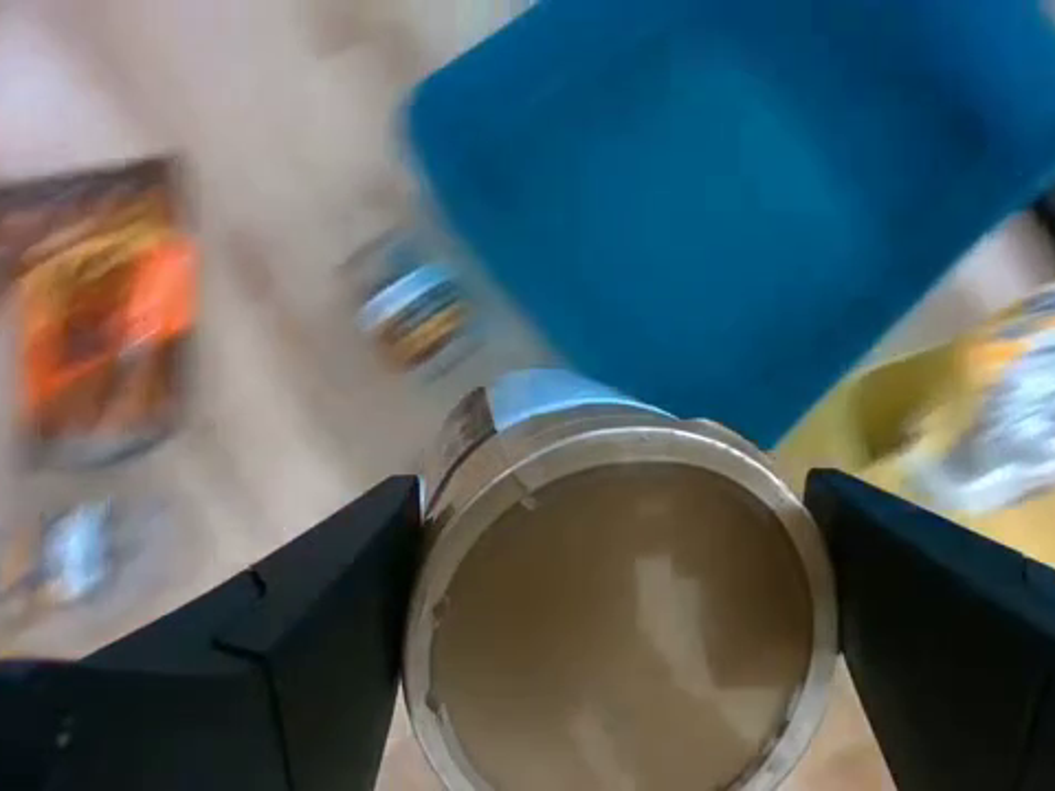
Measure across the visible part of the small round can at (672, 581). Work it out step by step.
True size ≈ 5.2 cm
Endpoints: (418, 581), (831, 581)
Size in the image = 831 − 418 = 413 px
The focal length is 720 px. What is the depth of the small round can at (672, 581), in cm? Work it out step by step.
Depth = focal length × true size ÷ size in the image = 720 × 5.2 ÷ 413 = 9.1 cm
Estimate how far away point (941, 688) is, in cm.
7.3
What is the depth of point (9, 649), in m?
0.274
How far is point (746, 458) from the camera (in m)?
0.089
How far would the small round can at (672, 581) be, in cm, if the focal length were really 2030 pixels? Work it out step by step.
Depth = focal length × true size ÷ size in the image = 2030 × 5.2 ÷ 413 = 25.6 cm
